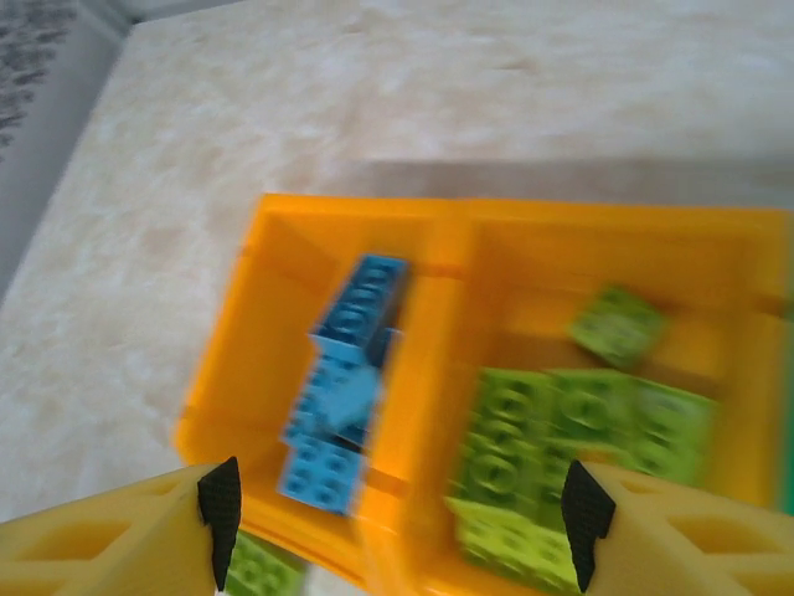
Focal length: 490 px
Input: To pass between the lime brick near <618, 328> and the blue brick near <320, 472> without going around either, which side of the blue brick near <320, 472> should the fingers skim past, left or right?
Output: right
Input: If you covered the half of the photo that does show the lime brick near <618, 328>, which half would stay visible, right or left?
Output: left
